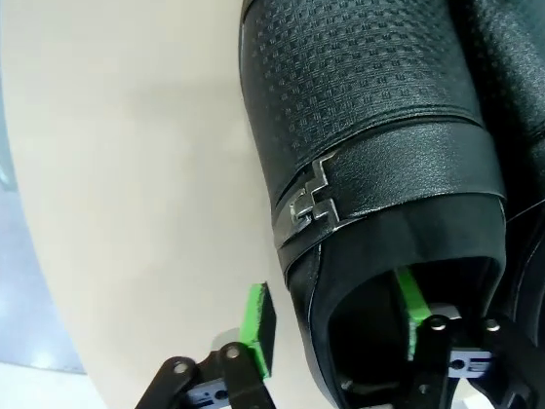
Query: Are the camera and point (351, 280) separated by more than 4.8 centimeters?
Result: yep
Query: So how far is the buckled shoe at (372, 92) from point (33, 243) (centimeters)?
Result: 20.7 centimeters
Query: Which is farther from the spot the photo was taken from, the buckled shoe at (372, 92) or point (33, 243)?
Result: point (33, 243)
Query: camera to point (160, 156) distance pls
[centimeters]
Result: 17.4 centimeters
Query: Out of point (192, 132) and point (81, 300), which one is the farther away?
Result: point (81, 300)
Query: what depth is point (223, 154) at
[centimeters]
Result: 17.6 centimeters
